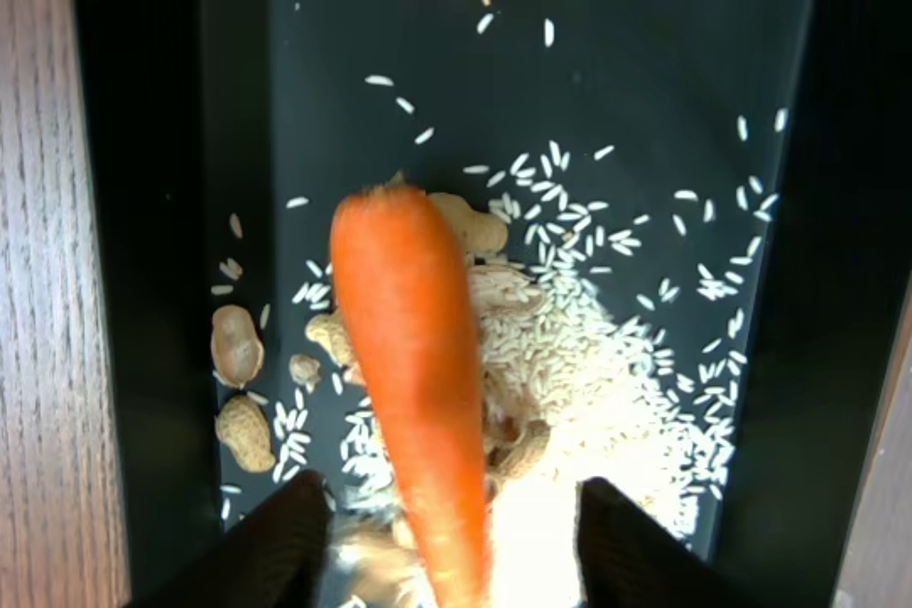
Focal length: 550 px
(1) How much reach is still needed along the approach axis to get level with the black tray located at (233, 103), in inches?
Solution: 3.2 in
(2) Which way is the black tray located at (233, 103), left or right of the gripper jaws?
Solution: left
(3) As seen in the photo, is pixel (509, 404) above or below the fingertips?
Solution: above
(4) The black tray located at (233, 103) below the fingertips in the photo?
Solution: no
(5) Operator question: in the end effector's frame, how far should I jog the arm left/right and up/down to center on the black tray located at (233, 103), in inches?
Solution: left 2.3 in, up 2.2 in
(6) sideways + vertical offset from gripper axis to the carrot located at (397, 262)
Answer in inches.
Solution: left 0.5 in, up 1.0 in
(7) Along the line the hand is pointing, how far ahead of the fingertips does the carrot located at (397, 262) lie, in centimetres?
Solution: 4.4 cm
